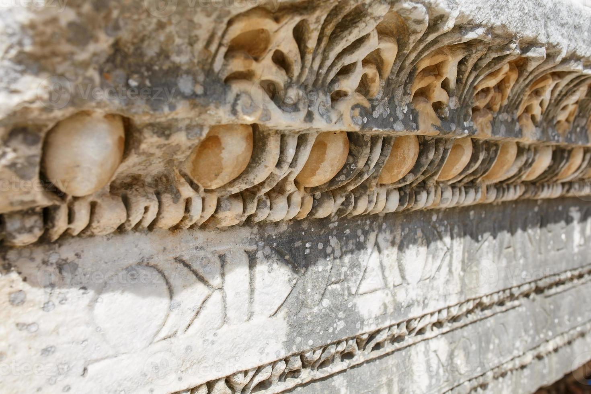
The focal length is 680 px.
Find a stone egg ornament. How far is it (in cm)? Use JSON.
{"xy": [84, 152], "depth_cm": 42.9}
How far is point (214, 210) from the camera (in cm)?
53.3
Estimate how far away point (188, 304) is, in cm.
55.0
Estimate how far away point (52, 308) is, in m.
0.479
